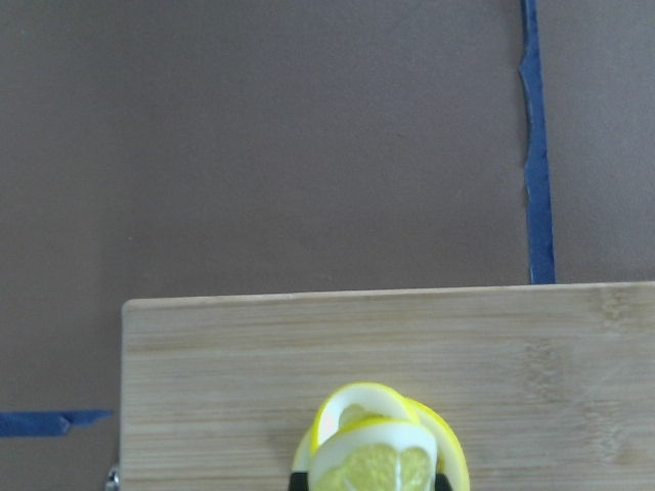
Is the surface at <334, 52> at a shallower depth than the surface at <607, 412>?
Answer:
no
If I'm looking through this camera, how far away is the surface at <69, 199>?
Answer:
20.4 centimetres
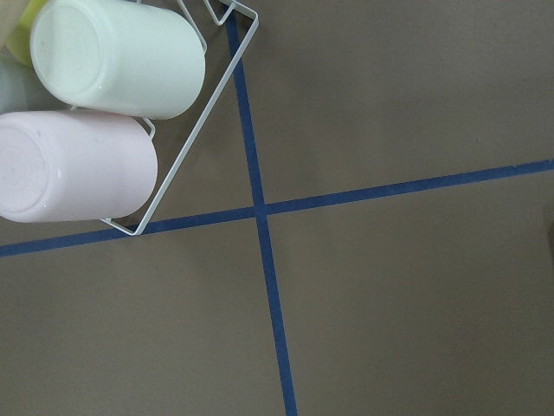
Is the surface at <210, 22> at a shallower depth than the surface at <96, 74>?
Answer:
no
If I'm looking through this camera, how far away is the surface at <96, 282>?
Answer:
36.8 centimetres
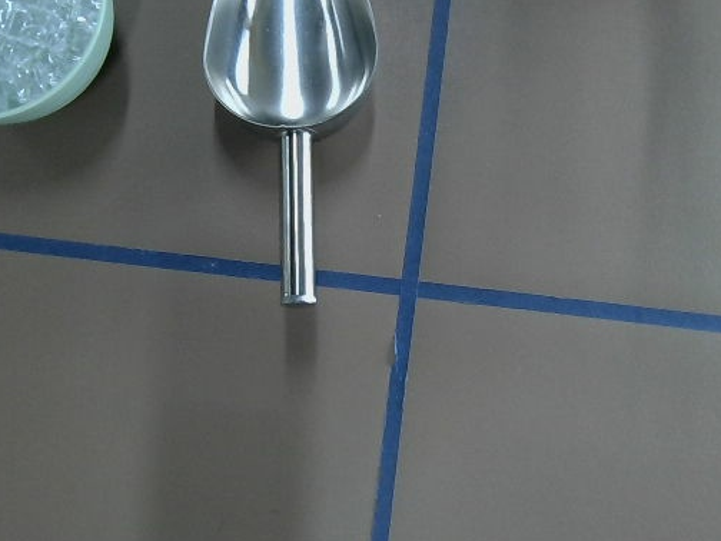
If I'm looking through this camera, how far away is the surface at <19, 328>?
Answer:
39.7 centimetres
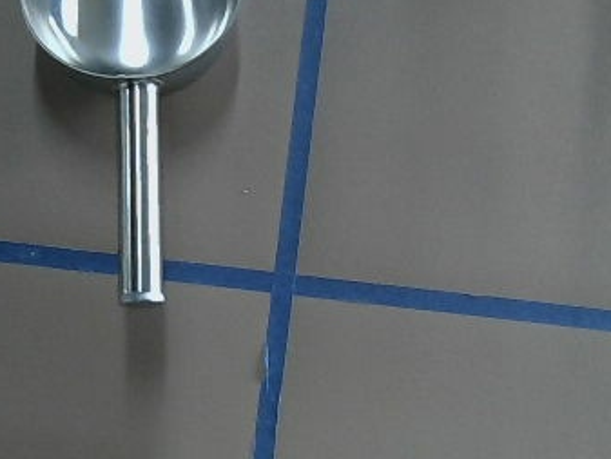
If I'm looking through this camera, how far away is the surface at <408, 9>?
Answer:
41.1 centimetres
